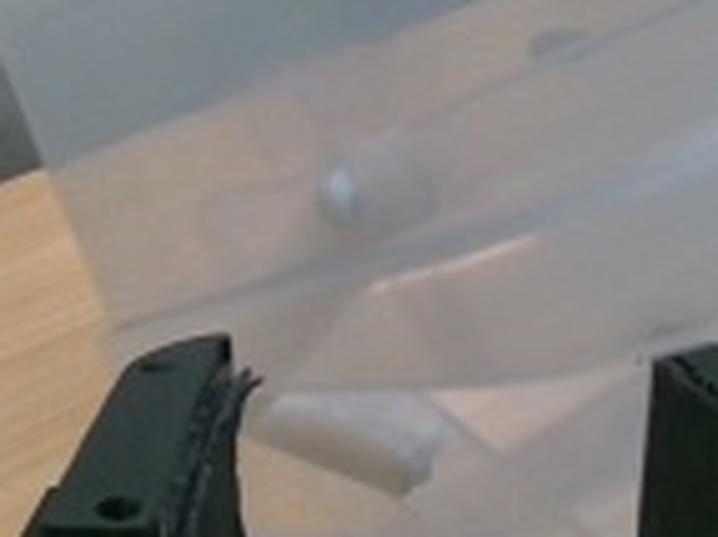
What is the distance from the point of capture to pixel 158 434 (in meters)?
0.084

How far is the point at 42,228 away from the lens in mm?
487

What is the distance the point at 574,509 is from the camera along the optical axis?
1.066ft

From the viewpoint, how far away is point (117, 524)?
0.234ft

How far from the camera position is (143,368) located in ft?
0.329

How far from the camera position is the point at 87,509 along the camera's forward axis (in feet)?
0.240

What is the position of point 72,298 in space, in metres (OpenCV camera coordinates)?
(-0.117, 0.013, 0.441)

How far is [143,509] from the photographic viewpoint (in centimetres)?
7.3

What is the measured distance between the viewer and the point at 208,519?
0.084 m

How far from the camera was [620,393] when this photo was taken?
365 mm

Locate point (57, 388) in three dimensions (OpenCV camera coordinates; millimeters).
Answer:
(-110, 44, 393)

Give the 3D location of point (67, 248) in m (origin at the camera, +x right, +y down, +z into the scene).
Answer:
(-0.127, -0.008, 0.473)
